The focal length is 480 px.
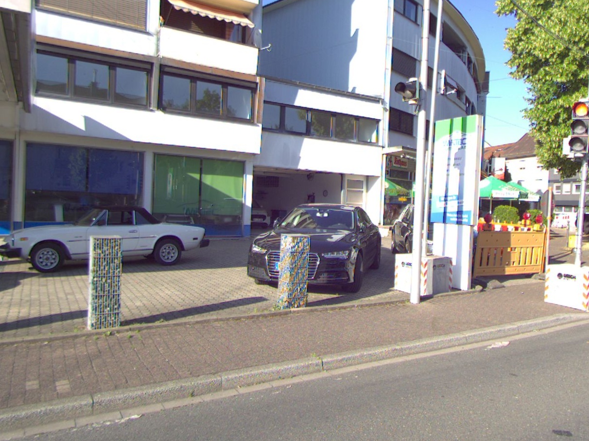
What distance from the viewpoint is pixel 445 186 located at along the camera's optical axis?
8690 millimetres

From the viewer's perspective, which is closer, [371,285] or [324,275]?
[324,275]

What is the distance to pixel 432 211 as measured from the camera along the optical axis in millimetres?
8968

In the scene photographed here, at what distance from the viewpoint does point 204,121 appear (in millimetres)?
16764

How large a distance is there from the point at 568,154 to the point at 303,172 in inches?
696

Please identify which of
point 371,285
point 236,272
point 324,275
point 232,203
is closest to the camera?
point 324,275

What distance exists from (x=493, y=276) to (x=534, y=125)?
30.3ft

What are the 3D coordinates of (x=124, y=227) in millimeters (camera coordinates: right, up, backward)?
(-3549, -137, -10334)

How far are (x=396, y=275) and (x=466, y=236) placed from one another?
1.44 m

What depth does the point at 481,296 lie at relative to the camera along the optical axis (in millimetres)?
7652

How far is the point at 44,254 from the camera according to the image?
960 centimetres

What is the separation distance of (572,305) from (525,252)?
297 centimetres

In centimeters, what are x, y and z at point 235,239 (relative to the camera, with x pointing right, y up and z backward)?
(-197, -62, -1639)

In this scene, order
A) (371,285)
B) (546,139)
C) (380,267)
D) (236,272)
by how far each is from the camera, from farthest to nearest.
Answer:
(546,139) → (380,267) → (236,272) → (371,285)

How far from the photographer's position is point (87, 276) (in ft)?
17.6

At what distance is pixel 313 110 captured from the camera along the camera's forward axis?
23722 mm

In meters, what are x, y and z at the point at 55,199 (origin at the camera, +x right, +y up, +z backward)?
(-7.50, 0.64, -15.69)

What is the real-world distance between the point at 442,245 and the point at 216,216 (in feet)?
35.6

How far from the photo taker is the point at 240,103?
18.6 m

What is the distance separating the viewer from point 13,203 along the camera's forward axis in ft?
49.2

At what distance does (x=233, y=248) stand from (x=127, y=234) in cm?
373

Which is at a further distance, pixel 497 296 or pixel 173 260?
pixel 173 260

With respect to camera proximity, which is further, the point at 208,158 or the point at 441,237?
the point at 208,158
